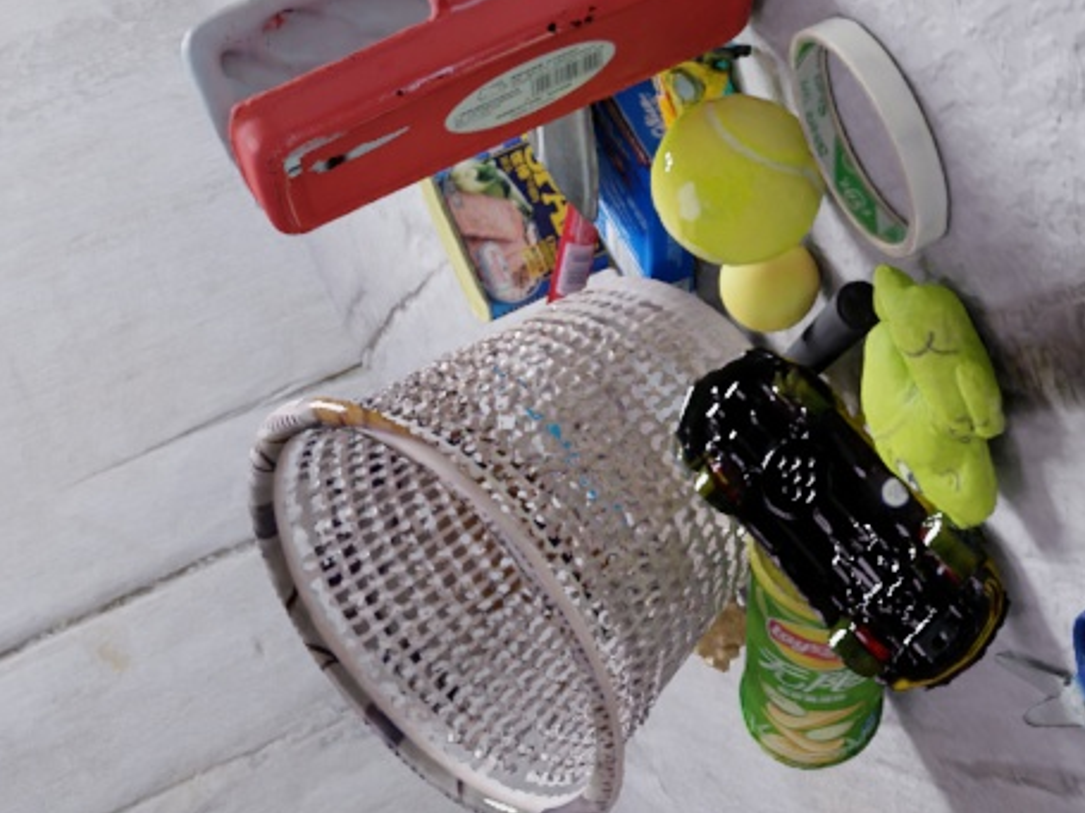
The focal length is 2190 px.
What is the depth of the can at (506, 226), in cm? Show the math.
Edges: (476, 157), (539, 302)
True size parallel to the image plane ≈ 8.8 cm
Size in the image = √((539 − 476)² + (302 − 157)²) = 158 px
Depth = focal length × true size / size in the image = 2190 × 8.8 / 158 = 122.0 cm
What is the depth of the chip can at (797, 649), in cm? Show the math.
Edges: (748, 557), (883, 712)
True size parallel to the image plane ≈ 9.3 cm
Size in the image = √((883 − 748)² + (712 − 557)²) = 206 px
Depth = focal length × true size / size in the image = 2190 × 9.3 / 206 = 98.9 cm
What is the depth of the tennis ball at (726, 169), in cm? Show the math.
Edges: (649, 179), (822, 180)
True size parallel to the image plane ≈ 6.5 cm
Size in the image = √((822 − 649)² + (180 − 179)²) = 173 px
Depth = focal length × true size / size in the image = 2190 × 6.5 / 173 = 82.3 cm
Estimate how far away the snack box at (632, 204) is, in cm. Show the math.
Edges: (640, 84), (688, 290)
True size parallel to the image plane ≈ 10.1 cm
Size in the image = √((688 − 640)² + (290 − 84)²) = 212 px
Depth = focal length × true size / size in the image = 2190 × 10.1 / 212 = 104.3 cm
